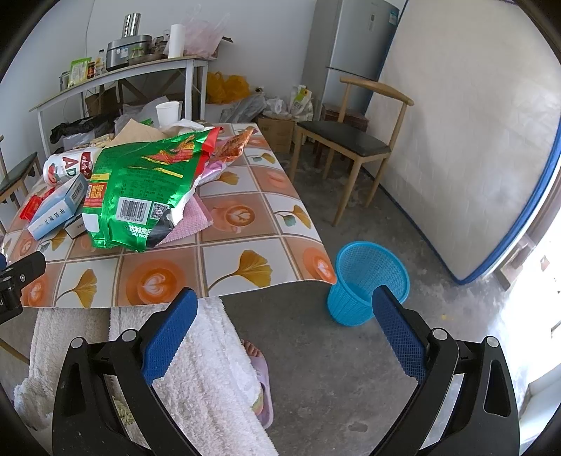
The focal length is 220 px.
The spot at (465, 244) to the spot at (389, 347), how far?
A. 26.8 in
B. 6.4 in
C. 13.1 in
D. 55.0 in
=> A
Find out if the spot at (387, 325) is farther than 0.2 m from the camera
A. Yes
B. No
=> B
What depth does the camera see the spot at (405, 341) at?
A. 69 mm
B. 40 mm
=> A
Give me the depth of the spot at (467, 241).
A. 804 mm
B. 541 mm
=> A
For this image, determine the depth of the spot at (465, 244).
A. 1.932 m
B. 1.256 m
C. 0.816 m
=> C
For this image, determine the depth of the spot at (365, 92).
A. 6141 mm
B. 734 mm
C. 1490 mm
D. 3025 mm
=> C
